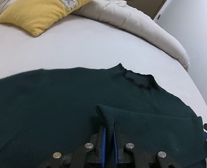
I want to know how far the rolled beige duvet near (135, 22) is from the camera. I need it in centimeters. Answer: approximately 49.1 cm
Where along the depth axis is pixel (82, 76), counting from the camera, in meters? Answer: approximately 0.186 m
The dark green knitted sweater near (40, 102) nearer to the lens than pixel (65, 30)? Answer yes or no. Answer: yes
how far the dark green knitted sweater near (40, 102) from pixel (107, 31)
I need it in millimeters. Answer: approximately 408 mm
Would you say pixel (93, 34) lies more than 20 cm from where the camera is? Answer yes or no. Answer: yes
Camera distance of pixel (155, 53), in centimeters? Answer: approximately 48.0 cm
